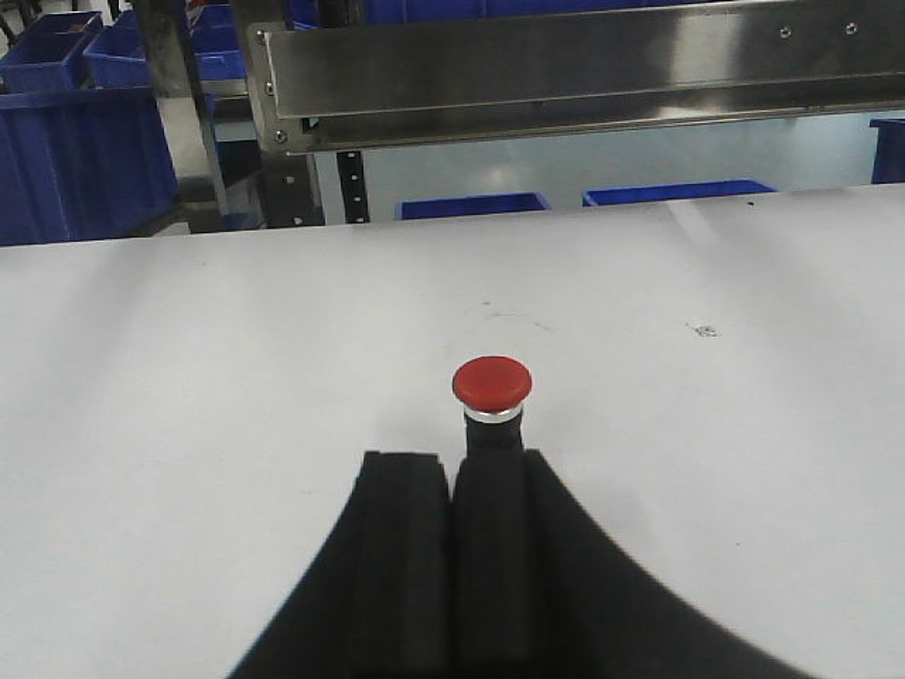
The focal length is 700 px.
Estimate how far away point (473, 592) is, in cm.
7.9
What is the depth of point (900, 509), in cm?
34.7
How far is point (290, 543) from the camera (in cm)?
34.6
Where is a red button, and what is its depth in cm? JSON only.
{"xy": [491, 382], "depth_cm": 32.7}
